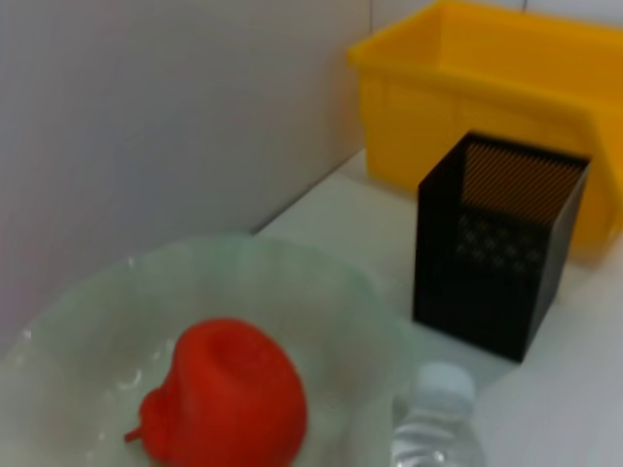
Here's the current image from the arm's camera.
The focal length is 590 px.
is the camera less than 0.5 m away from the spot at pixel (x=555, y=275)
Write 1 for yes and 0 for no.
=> 1
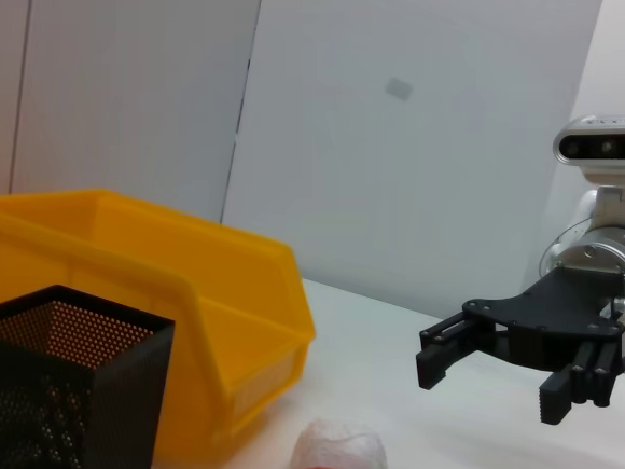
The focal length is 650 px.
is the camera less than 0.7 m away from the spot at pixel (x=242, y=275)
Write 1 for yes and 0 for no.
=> 1
